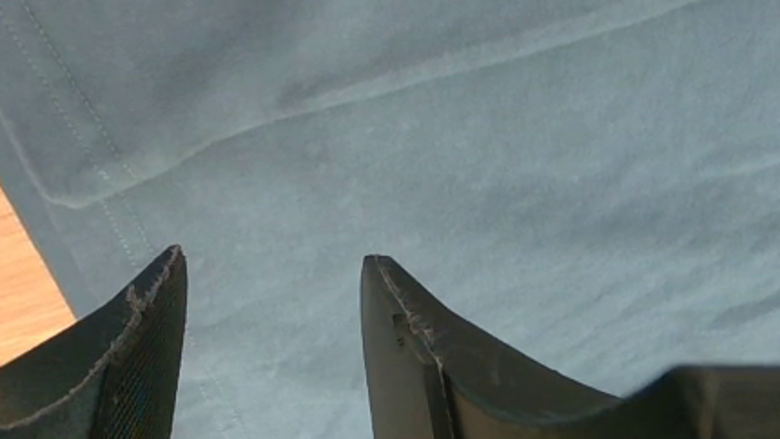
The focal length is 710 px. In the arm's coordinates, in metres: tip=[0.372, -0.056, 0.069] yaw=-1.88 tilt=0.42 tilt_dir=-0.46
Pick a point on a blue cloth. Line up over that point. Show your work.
Blue cloth: at (503, 17)
Where the gripper would land: (265, 155)
Offset right in the image ≈ 0.062 m
Offset up in the image ≈ 0.039 m
Image right, in the arm's axes = (cos(yaw), sin(yaw)) = (cos(-1.88), sin(-1.88)) = (-0.304, -0.953)
Image up, in the arm's axes = (-sin(yaw), cos(yaw)) = (0.953, -0.304)
Move = offset right × image right + offset up × image up = 0.062 × (-0.304, -0.953) + 0.039 × (0.953, -0.304) = (0.018, -0.071) m
Goal = tip + move = (0.372, -0.056) + (0.018, -0.071) = (0.390, -0.127) m
Distance to move = √(0.018² + (-0.071)²) = 0.073 m
Lined up already (within 0.02 m)? 0.073 ≥ 0.02, so no
